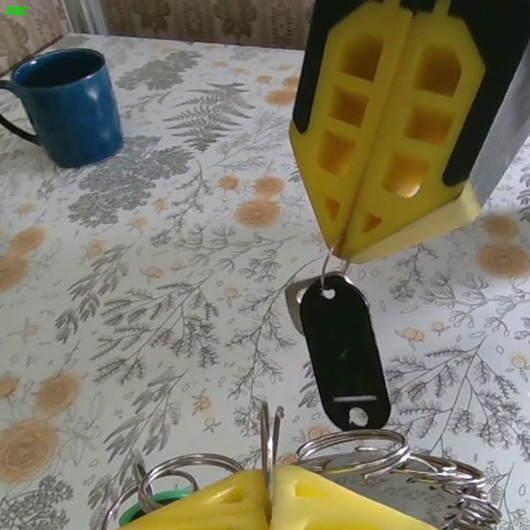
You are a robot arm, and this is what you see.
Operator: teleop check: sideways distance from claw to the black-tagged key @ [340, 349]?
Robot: 2.1 cm to the right
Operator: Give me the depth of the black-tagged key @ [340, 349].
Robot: 14.7 cm
